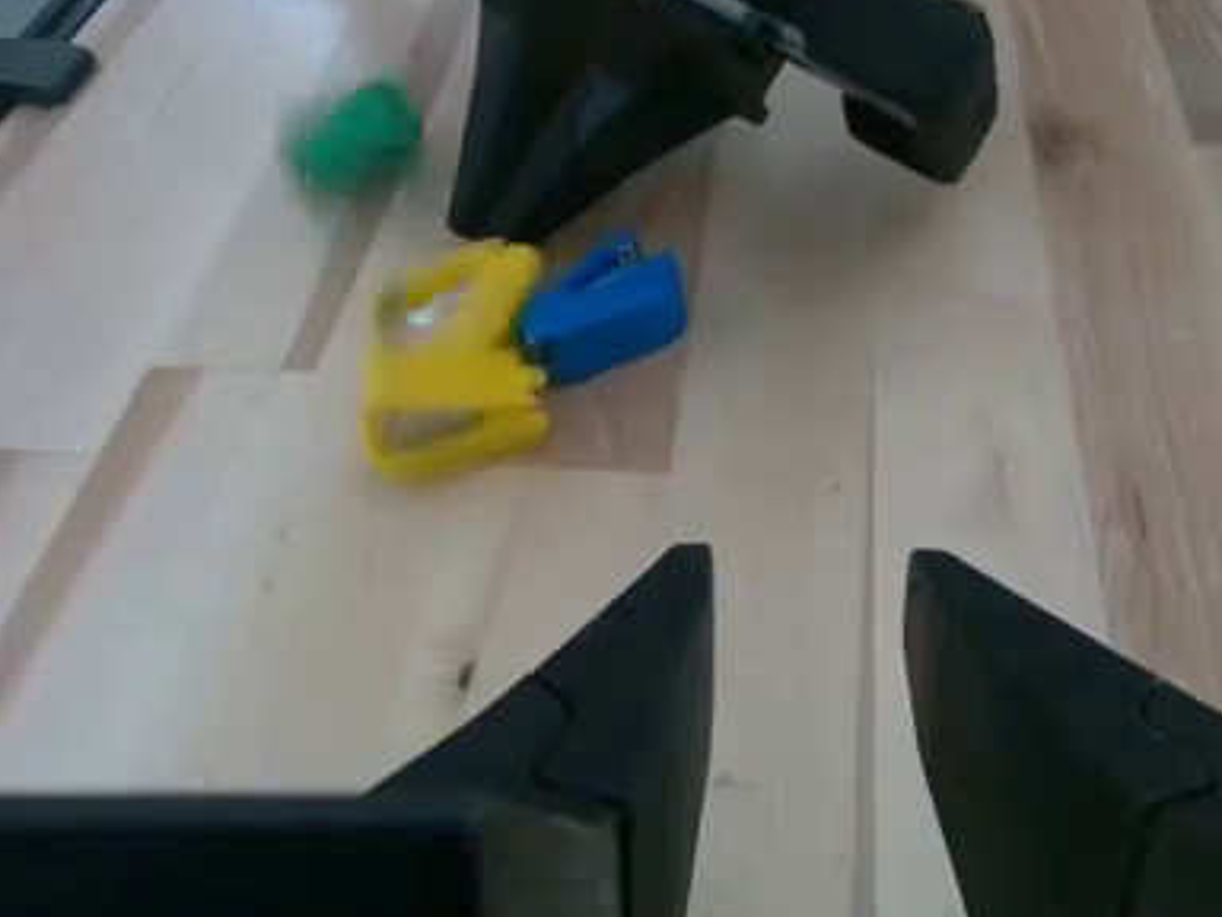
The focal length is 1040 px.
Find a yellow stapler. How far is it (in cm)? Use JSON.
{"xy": [453, 405], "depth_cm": 22.3}
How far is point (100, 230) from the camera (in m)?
0.290
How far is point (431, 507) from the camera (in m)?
0.224
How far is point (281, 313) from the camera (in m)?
0.264
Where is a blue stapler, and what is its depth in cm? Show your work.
Position in the image: (603, 313)
Edges: (532, 361), (680, 262)
Apparent size = √((680 − 532)² + (361 − 262)²) = 178 px
Actual size ≈ 4.1 cm
Distance from the camera = focal length × actual size / apparent size = 1040 × 4.1 / 178 = 24.0 cm
